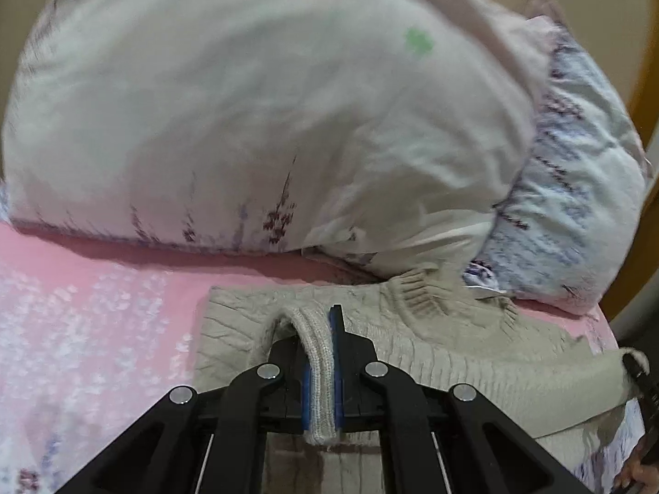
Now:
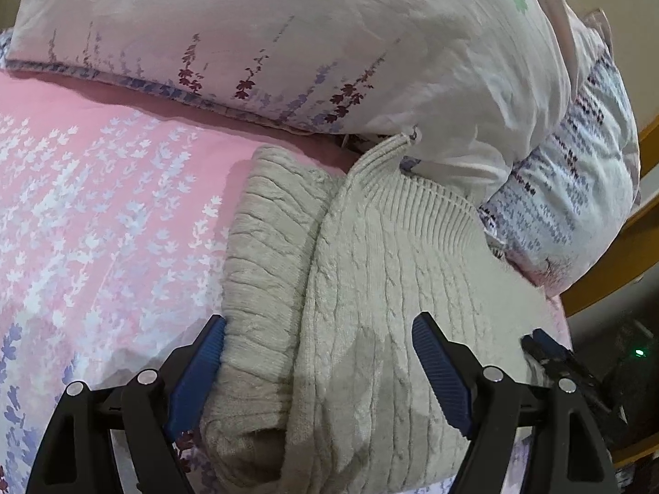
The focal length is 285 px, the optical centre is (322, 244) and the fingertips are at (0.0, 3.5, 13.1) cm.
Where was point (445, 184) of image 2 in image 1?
[412, 265]
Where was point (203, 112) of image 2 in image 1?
[172, 253]
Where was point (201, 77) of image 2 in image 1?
[153, 233]
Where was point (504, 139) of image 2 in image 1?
[464, 196]
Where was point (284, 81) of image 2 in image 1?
[217, 224]
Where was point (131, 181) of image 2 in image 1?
[120, 329]
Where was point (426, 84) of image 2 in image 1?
[343, 187]
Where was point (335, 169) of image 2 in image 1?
[295, 281]
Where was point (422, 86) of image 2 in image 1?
[340, 190]
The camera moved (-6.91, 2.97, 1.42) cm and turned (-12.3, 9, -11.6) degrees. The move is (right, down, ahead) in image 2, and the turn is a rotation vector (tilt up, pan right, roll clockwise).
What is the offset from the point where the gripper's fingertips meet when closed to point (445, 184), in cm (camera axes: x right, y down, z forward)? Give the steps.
Same point in image 1: (412, 265)
Lens distortion: too large to triangulate
Depth by eye ~ 23.2 cm
Right of the camera ~ 11.0 cm
Down from the camera ~ -5.3 cm
From the fingertips = (right, down, depth) - fingertips = (11.0, -5.3, 23.2) - (0.0, 3.5, 13.1) = (11.0, -8.8, 10.1) cm
Between the fingers? no
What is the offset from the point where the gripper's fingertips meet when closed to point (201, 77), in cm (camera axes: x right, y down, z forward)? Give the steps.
Same point in image 1: (153, 233)
Lens distortion: noticeable, but triangulation still works here
Without the rotation = (153, 233) rotated by (12.3, -9, 11.6) degrees = (89, 120)
Disparity in x = 89 - 201 = -112 px
Pixels from centre = 89 - 322 = -233 px
Depth = (focal length * move right - pixels from centre * move ahead) / disparity = (285 * (-6.91) - (-233) * 1.42) / (-112) = (-1969.35 - (-330.86)) / (-112) = -1638.49 / (-112) = 14.6 cm
Right of the camera ~ -7.7 cm
Down from the camera ~ -10.5 cm
From the fingertips = (right, down, depth) - fingertips = (-7.7, -10.5, 14.6) - (0.0, 3.5, 13.1) = (-7.7, -14.0, 1.5) cm
Between the fingers? no
